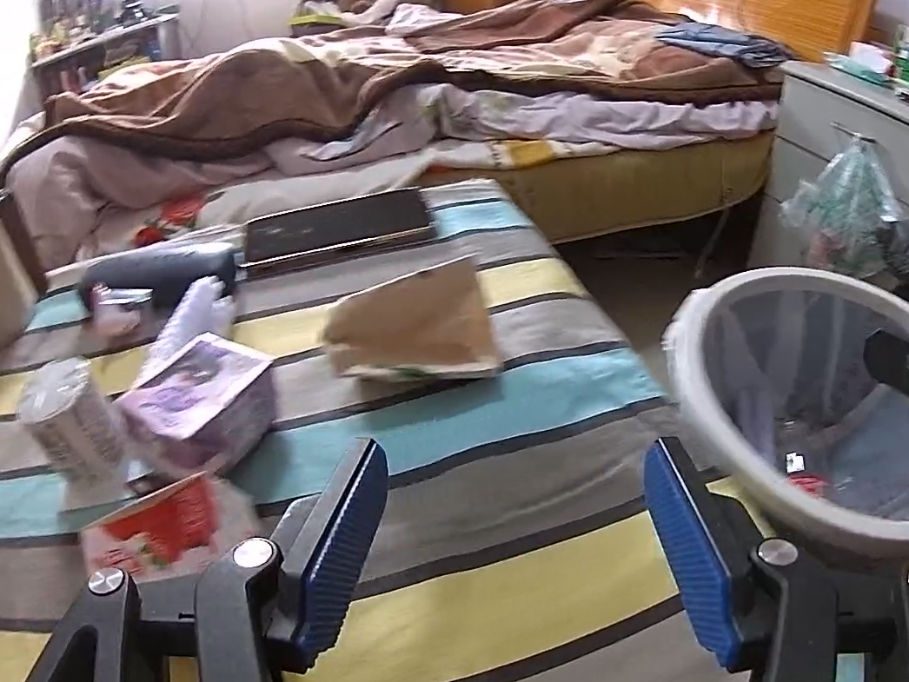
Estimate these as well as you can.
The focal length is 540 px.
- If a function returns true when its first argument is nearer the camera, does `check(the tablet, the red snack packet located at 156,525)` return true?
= no
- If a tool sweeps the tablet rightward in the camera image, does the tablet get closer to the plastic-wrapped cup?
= no
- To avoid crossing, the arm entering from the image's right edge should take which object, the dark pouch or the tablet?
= the tablet
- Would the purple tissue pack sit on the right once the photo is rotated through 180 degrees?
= yes
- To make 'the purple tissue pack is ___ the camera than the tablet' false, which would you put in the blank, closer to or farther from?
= farther from
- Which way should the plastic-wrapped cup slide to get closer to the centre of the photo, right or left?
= right
